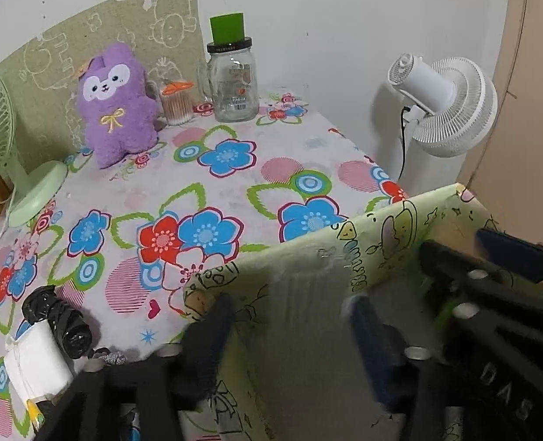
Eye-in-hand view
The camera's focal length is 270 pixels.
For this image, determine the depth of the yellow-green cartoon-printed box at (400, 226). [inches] 6.1 in.
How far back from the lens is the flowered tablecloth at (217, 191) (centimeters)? Looks like 31.8 cm.
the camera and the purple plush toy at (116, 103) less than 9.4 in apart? nope
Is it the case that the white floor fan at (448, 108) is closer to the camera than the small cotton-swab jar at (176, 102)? nope
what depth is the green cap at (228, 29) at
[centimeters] It's 32.8 cm away.
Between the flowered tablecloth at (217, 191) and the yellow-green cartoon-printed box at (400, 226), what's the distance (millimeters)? My estimate is 221 mm.
